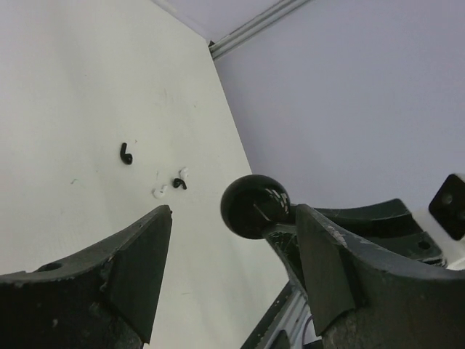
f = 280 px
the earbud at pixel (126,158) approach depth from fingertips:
18 cm
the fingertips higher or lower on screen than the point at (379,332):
higher
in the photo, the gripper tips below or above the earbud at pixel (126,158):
below
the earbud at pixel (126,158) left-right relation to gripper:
left
